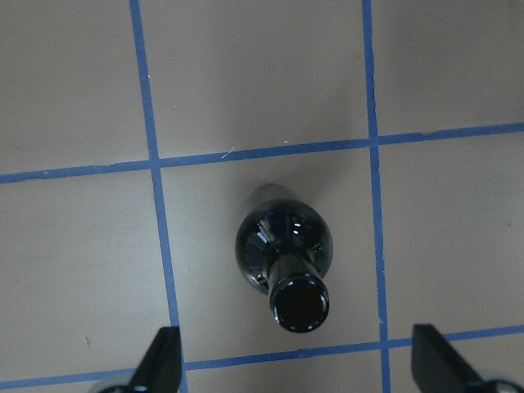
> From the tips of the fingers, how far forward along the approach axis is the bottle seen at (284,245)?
Around 8.6cm to go.
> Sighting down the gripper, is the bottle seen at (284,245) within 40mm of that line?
Yes.
